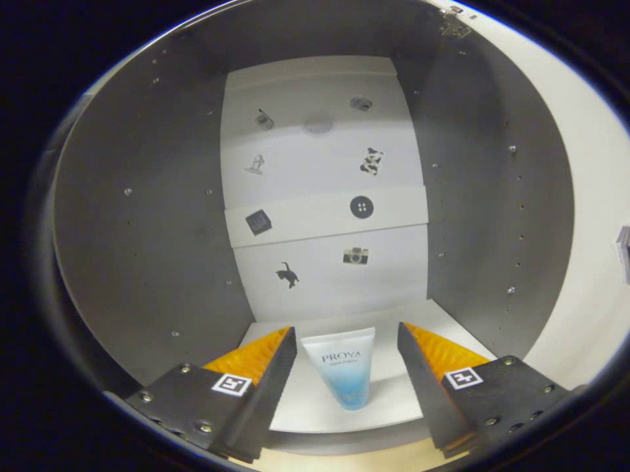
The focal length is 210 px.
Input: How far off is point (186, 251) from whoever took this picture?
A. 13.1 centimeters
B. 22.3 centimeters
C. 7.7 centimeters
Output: B. 22.3 centimeters
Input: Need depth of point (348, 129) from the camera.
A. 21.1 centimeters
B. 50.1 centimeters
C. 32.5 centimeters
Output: C. 32.5 centimeters
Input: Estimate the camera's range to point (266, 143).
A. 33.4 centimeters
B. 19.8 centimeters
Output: A. 33.4 centimeters
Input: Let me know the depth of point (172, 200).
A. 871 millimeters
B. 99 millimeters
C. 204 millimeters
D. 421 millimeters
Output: C. 204 millimeters
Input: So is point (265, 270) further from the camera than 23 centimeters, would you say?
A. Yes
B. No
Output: A. Yes
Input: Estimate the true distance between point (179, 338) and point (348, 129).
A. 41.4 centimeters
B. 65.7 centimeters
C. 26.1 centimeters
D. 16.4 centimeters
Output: A. 41.4 centimeters
